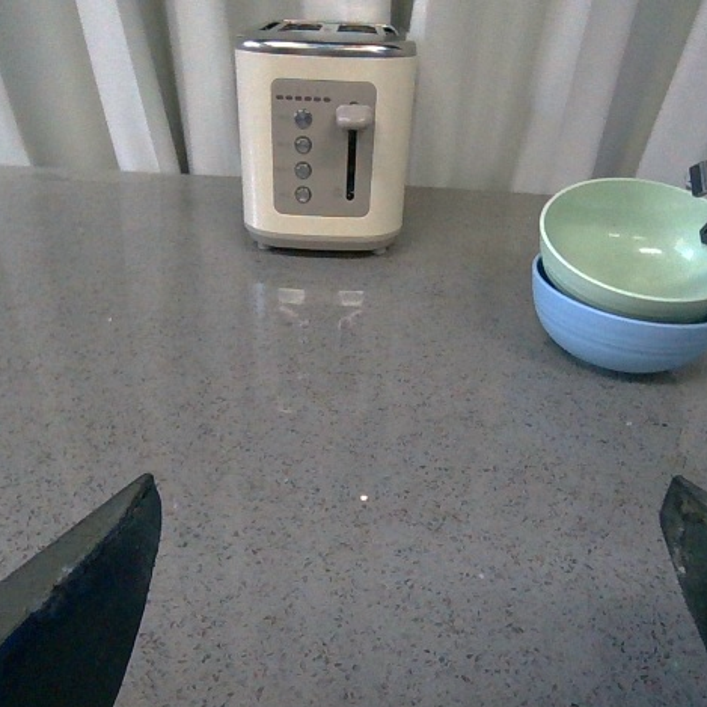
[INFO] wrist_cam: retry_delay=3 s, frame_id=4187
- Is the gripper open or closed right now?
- The gripper is open, with its fingers wide apart.
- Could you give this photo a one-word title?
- Countertop
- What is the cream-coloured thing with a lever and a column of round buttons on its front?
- A two-slot toaster
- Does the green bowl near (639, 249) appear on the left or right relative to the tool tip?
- right
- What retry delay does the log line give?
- The log line gives a retry delay of 3 s.
